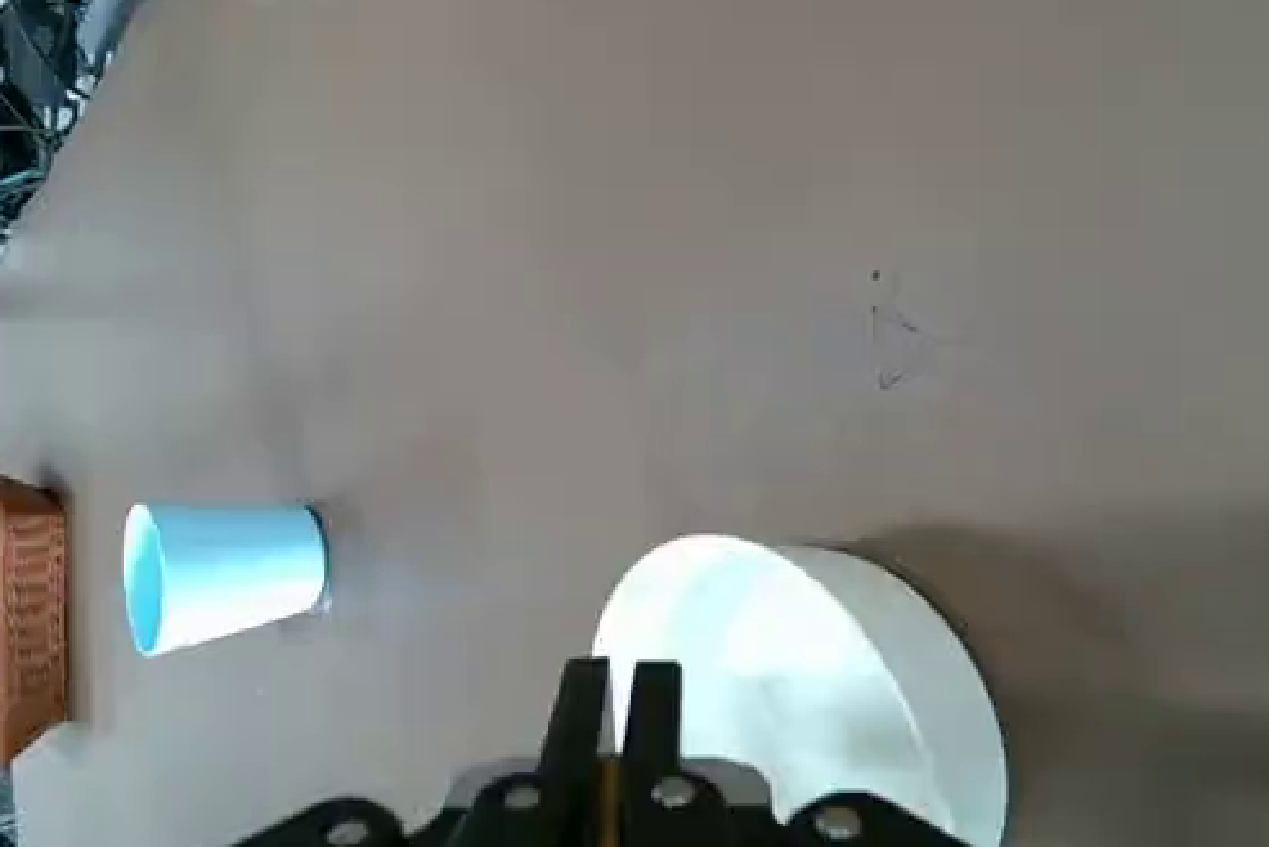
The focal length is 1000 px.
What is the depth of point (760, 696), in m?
0.289
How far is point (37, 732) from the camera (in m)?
1.003
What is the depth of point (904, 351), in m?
0.259
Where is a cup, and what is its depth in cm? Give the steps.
Position in the image: (209, 575)
Opposite edges: (124, 580), (325, 580)
Apparent size = 325 - 124 = 201 px
Actual size: about 10.1 cm
Depth = focal length * actual size / apparent size = 1000 * 10.1 / 201 = 50.2 cm
